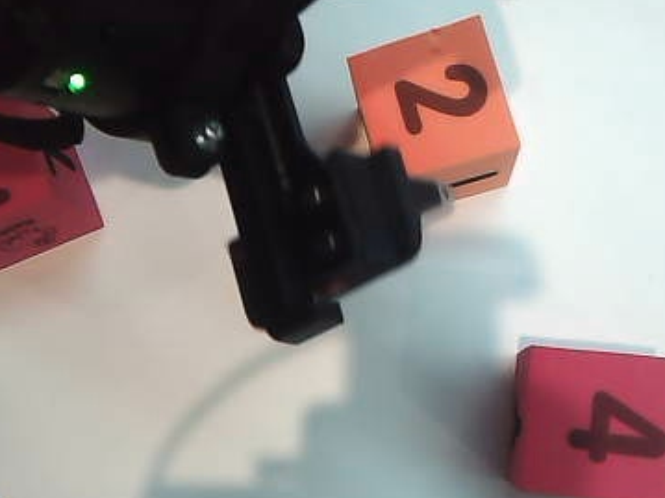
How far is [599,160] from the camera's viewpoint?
1.121 ft

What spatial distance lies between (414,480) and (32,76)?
0.217 metres

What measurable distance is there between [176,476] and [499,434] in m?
0.130

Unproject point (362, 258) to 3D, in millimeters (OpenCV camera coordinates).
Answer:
(7, 2, 189)

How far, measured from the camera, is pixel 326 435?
0.332 meters

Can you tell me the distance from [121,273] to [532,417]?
18.0 centimetres

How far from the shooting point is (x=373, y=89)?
11.99 inches

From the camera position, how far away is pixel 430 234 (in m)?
0.343

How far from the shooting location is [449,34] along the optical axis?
12.00 inches

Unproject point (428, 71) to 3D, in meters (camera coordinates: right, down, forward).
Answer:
(0.034, -0.063, 0.303)

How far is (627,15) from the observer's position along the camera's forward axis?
35.2 cm

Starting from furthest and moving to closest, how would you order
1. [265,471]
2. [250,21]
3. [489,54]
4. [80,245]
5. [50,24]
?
1. [80,245]
2. [265,471]
3. [489,54]
4. [250,21]
5. [50,24]

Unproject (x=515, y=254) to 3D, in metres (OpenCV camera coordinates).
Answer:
(0.074, 0.002, 0.338)

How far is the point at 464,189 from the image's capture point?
332 millimetres

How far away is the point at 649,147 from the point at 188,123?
0.701 feet

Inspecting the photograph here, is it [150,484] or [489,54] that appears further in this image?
[150,484]

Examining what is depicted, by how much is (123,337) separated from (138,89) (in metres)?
0.181

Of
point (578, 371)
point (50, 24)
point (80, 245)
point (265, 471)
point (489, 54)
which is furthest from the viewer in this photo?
point (80, 245)

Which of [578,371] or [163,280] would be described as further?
[163,280]

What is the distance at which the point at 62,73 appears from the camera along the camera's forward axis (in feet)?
0.576

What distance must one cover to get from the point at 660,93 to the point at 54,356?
0.887 feet

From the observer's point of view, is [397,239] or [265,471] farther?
[265,471]

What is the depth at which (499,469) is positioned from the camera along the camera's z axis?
32.2cm
